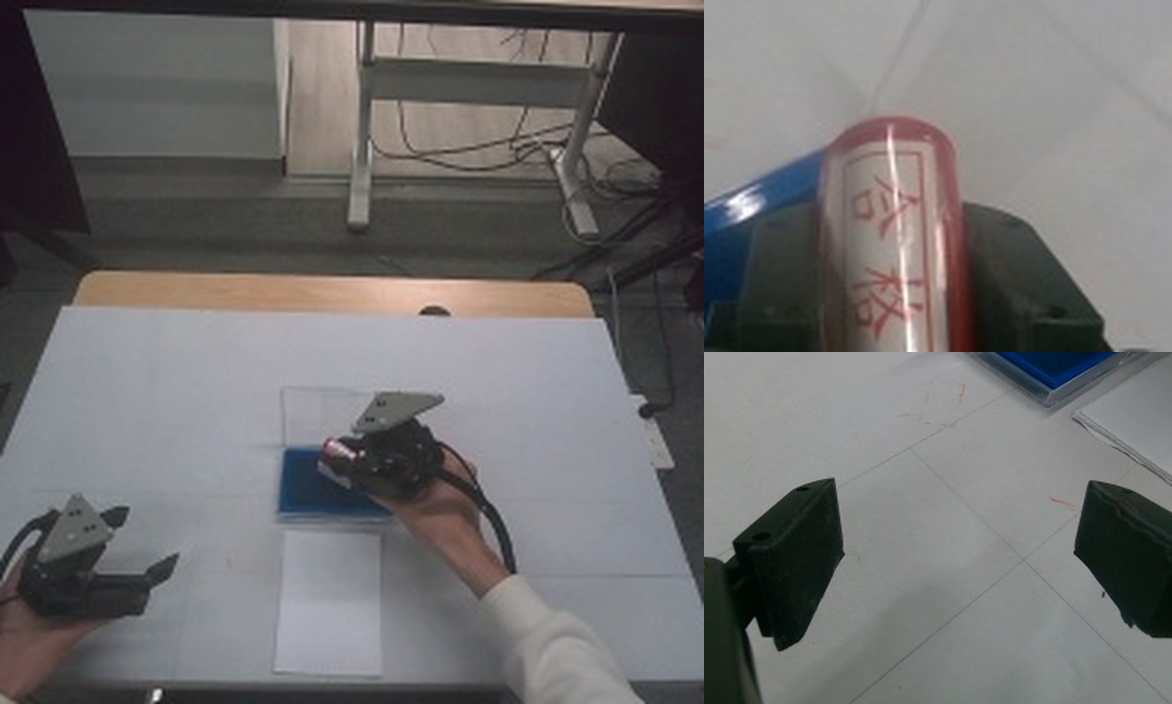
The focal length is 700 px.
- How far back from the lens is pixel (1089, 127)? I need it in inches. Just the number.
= 8.7
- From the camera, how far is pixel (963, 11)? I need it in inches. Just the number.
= 7.6
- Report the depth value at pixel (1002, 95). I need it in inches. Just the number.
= 8.4
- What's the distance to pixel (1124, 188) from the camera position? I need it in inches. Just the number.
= 8.4
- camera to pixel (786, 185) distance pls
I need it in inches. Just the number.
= 6.9
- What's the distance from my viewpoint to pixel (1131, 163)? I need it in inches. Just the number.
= 8.6
